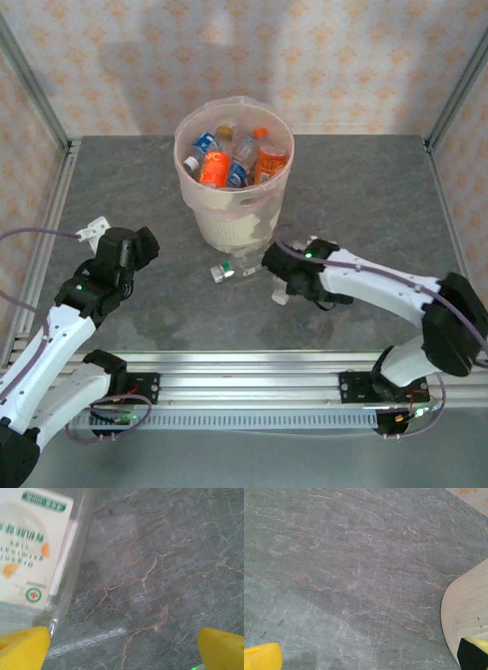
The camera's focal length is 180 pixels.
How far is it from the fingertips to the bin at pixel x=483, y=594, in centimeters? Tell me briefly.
My estimate: 21.1 centimetres.
